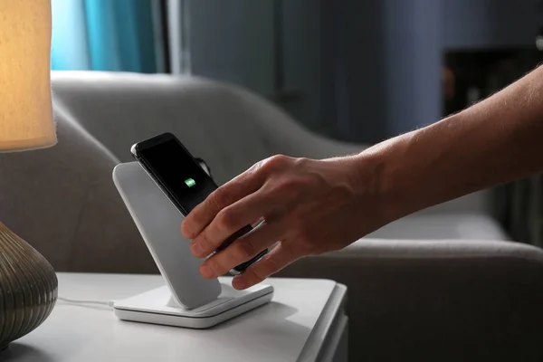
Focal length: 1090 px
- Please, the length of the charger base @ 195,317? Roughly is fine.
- 13 cm
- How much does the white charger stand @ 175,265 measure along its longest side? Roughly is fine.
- 16 cm
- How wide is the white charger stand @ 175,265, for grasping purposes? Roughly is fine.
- 8 cm
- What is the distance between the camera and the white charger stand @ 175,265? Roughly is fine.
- 91 cm
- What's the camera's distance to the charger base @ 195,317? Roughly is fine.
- 88 cm
